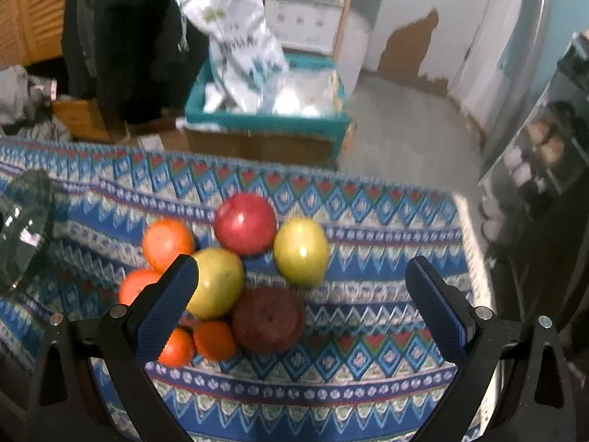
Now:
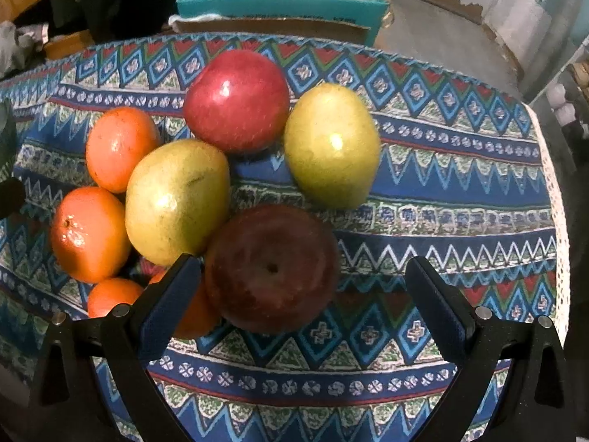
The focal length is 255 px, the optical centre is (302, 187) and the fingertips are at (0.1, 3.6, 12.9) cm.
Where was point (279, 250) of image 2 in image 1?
[273, 310]
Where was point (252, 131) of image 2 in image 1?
[256, 246]
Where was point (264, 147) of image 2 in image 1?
[262, 252]
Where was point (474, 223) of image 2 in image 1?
[401, 291]
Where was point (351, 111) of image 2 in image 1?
[311, 234]
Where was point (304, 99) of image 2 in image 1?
[285, 226]
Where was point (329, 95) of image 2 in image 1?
[299, 226]
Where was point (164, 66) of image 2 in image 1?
[186, 182]
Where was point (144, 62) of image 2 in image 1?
[170, 176]
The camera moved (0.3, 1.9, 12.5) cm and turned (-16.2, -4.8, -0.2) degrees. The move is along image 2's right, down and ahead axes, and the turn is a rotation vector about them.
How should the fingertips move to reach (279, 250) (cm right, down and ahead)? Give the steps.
In image 1: (273, 310)
Lens distortion: too large to triangulate
Depth by eye ≈ 11.6 cm
Right of the camera = (x − centre x) × depth / focal length = (279 − 302) × 11.6 / 255 = -1.0 cm
Down from the camera = (y − centre y) × depth / focal length = (250 − 187) × 11.6 / 255 = 2.9 cm
Offset = (right, down, depth) − fingertips = (-1.0, 2.9, 11.6) − (0.1, 3.6, 12.9) = (-1.1, -0.7, -1.3) cm
Between the fingers? maybe
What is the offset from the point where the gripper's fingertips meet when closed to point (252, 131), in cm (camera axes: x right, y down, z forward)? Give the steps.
In image 1: (256, 246)
Lens distortion: too large to triangulate
Depth by eye ≈ 14.5 cm
Right of the camera ≈ -3.0 cm
Down from the camera ≈ -3.3 cm
Offset = (right, down, depth) − fingertips = (-3.0, -3.3, 14.5) − (0.1, 3.6, 12.9) = (-3.1, -6.9, 1.6) cm
Between the fingers? no
